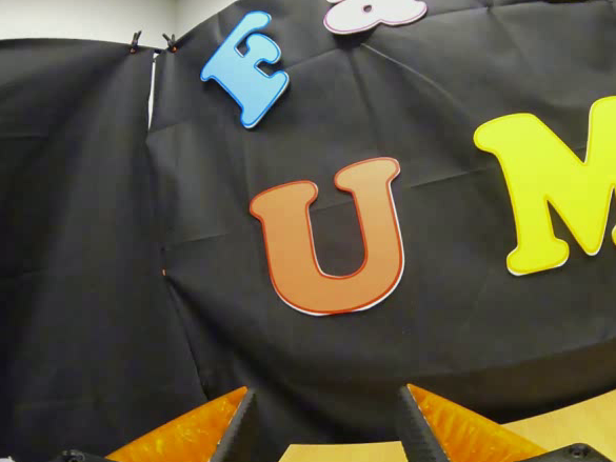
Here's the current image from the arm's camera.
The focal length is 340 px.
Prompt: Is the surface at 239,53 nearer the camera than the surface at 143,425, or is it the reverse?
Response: surface at 143,425

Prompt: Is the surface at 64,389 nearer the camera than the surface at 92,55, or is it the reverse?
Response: surface at 64,389

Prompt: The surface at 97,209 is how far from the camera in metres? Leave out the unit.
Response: 0.663

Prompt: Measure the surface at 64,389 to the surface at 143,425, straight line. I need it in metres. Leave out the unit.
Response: 0.206

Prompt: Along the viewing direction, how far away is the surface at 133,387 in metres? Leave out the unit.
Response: 0.594

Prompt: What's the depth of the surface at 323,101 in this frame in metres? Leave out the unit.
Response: 0.600

